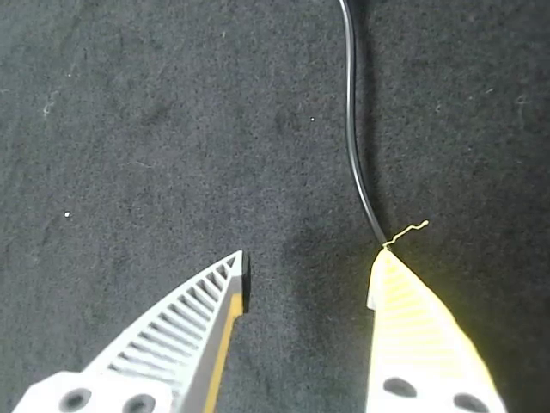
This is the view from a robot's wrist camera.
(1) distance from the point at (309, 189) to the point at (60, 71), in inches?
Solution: 5.3 in
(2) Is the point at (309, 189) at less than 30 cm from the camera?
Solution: yes
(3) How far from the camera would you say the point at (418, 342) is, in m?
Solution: 0.090 m
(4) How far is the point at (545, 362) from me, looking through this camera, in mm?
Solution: 121 mm
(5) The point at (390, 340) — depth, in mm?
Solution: 93 mm
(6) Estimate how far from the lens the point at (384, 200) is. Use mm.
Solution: 138 mm
